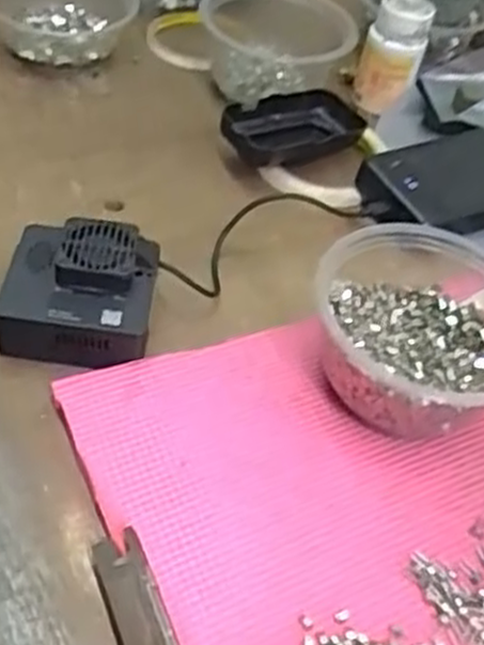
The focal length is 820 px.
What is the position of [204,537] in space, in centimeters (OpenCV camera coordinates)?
(-1.7, 9.5, 36.7)

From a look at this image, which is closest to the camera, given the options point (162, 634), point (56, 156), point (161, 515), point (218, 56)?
point (162, 634)

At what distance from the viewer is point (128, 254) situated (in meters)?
0.429

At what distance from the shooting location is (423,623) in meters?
0.356

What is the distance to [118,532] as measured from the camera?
14.19 inches

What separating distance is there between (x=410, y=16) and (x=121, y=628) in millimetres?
461

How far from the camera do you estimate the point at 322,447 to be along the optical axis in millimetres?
411

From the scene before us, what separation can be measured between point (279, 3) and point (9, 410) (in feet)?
1.284

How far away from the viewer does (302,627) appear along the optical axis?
347 mm

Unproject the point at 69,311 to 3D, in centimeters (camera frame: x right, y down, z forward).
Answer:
(-8.8, -0.6, 41.4)

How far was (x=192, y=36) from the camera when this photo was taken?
0.649 metres

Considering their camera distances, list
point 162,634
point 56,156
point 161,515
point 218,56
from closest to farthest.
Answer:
point 162,634 < point 161,515 < point 56,156 < point 218,56

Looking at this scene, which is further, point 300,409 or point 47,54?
point 47,54

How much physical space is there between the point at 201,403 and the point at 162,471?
45 mm

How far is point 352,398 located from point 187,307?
11.2cm

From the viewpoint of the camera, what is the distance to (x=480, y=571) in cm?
37.9

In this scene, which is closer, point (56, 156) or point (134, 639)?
point (134, 639)

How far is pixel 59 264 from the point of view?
41.7cm

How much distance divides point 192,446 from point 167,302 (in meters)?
0.098

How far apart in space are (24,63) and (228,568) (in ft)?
1.336

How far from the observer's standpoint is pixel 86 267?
16.57 inches

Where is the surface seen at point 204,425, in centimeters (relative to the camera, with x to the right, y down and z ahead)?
(-1.9, 5.1, 40.5)
